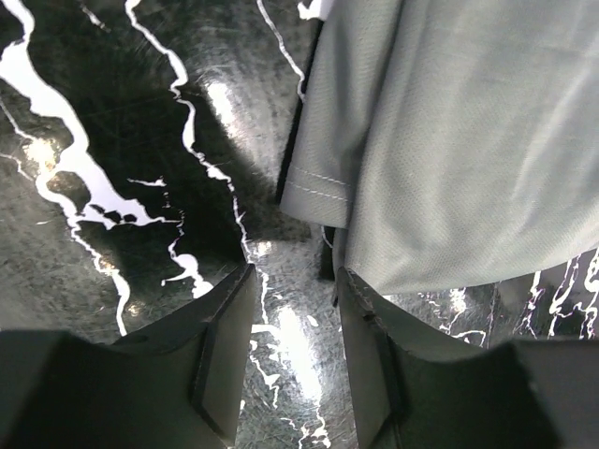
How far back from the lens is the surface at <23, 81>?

Around 10.0 cm.

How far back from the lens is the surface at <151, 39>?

Around 10.8 cm.

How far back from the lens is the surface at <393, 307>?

Around 10.0 cm.

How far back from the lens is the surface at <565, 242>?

Around 18.9 cm.

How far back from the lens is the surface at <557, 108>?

Around 15.3 cm.

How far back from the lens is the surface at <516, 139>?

Around 15.1 cm.

